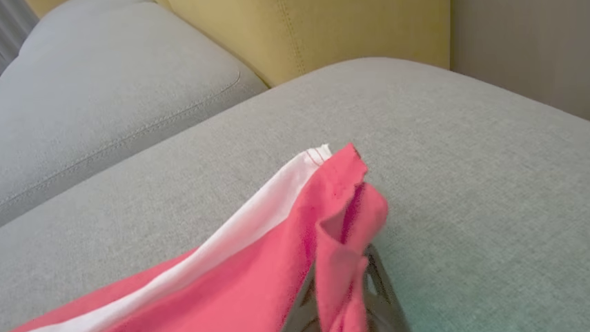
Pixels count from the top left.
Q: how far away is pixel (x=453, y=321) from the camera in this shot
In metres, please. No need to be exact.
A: Looks like 0.13 m.
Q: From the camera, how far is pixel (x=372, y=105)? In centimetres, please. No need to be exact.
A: Its depth is about 29 cm.
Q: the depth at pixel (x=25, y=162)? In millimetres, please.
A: 504 mm, roughly.
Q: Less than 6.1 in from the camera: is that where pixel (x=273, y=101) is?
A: No.
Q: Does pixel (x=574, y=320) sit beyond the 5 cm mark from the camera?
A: Yes.
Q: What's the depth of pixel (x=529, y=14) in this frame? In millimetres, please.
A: It's roughly 473 mm from the lens.
